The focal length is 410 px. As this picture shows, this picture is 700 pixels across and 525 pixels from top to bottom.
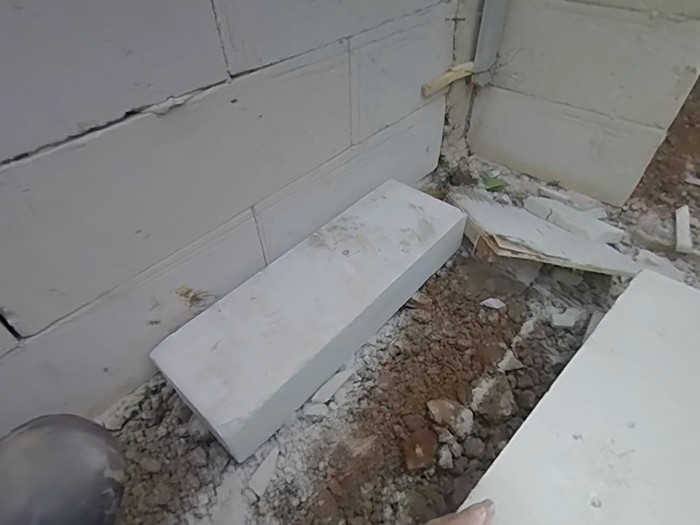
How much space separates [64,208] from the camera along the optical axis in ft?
1.586

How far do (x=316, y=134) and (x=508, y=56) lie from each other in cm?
52.7

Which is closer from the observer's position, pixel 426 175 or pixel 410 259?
pixel 410 259

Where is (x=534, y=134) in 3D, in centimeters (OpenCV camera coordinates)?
(46.7, -32.4, 103.2)

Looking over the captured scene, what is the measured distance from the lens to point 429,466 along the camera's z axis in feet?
1.991

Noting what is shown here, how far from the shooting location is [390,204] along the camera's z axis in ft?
2.792

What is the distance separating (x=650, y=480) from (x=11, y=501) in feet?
1.856

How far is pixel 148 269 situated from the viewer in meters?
0.595

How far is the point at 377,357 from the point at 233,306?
26.7 cm

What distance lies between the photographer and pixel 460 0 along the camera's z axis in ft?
2.762

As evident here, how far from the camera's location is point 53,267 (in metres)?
0.506

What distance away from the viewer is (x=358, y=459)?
605mm

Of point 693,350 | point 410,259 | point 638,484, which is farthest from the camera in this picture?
point 410,259

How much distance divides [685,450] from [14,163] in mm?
743

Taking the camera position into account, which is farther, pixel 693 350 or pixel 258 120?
pixel 258 120

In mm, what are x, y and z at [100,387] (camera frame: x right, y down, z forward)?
(-382, 192, 630)

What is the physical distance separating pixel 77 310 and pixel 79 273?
5.6 centimetres

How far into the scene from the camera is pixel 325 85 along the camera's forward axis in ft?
2.229

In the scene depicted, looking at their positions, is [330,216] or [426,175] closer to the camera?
[330,216]

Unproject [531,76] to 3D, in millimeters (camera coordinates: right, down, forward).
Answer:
(420, -429, 943)

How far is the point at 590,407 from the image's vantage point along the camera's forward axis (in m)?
0.443

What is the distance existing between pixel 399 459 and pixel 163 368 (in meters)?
0.386

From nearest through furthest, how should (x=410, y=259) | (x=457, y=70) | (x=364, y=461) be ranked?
(x=364, y=461)
(x=410, y=259)
(x=457, y=70)
